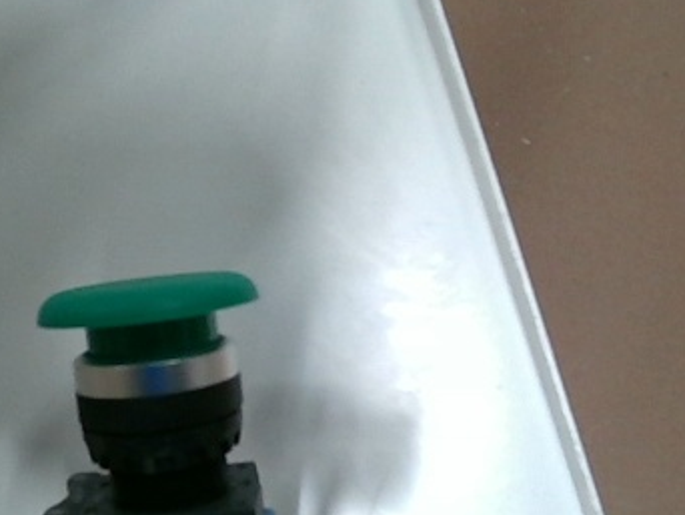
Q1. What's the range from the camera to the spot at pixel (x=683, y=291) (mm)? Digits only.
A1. 263

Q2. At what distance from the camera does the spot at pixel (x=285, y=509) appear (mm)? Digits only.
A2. 195

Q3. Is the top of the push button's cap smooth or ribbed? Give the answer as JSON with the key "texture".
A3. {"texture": "smooth"}

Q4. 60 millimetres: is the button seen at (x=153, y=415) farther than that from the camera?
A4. Yes

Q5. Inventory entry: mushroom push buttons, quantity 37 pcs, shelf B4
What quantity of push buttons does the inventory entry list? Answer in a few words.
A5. 37 pcs

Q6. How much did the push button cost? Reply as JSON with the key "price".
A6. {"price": "can't tell from the photo"}

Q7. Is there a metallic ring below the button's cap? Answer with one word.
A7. Yes

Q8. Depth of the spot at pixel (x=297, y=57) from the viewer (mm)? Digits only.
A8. 195

